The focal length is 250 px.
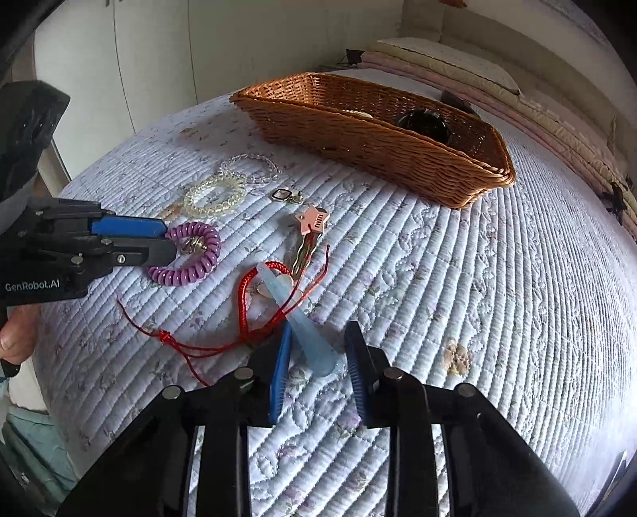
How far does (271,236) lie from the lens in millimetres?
169

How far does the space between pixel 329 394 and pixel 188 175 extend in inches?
9.20

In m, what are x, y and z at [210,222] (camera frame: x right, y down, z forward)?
(-0.082, -0.032, 0.174)

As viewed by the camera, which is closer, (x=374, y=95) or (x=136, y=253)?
(x=136, y=253)

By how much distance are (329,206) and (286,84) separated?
0.702 feet

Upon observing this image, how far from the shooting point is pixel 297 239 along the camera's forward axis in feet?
0.55

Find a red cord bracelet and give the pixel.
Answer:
(255, 314)

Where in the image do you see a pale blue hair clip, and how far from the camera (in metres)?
(307, 330), 0.129 metres

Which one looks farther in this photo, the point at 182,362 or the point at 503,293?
the point at 503,293

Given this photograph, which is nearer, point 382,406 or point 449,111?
point 382,406

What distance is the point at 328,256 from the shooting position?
16.1cm

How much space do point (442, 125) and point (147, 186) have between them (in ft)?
1.05

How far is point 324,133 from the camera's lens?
20.1 centimetres

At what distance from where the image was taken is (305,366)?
4.63 inches

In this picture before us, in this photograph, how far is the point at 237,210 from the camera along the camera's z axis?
0.598 ft

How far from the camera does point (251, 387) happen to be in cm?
7.4

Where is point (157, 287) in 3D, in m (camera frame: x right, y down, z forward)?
(-0.106, 0.015, 0.137)

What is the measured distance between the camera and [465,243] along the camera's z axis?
0.581 feet

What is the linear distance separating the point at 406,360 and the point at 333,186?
0.15 meters
